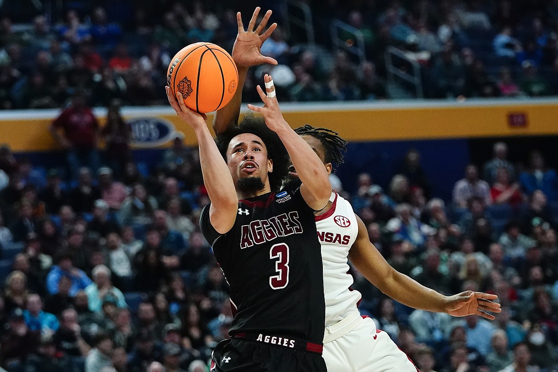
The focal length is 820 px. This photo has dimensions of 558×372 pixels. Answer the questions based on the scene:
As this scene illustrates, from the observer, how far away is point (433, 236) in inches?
526

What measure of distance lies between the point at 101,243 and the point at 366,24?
390 inches

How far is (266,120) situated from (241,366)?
1.34 meters

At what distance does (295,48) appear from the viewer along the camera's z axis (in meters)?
17.3

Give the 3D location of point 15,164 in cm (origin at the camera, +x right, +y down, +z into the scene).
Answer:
(-406, -34, 1266)

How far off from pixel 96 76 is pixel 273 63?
10204 mm

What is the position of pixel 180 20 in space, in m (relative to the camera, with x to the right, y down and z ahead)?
(-2.04, -3.44, 17.06)

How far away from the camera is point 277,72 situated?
16.4m

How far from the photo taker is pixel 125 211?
12547 mm

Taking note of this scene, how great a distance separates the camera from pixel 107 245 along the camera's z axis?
37.3ft

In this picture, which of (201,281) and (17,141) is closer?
(201,281)

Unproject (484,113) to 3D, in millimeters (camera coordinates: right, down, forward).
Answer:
(4594, -1613, 18281)

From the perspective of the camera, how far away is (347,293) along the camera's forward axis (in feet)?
16.9

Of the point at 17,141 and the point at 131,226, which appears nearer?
the point at 131,226

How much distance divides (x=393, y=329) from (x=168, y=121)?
6766 millimetres

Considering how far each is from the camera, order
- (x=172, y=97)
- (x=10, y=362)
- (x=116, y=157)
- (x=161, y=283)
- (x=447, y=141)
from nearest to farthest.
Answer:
(x=172, y=97), (x=10, y=362), (x=161, y=283), (x=116, y=157), (x=447, y=141)

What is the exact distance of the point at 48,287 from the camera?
10336 millimetres

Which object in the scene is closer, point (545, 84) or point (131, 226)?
point (131, 226)

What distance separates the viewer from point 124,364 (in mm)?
9336

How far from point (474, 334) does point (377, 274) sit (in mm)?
6418

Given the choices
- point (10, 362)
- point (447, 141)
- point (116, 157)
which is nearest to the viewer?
point (10, 362)

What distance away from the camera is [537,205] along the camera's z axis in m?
15.0

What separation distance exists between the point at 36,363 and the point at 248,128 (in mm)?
4923
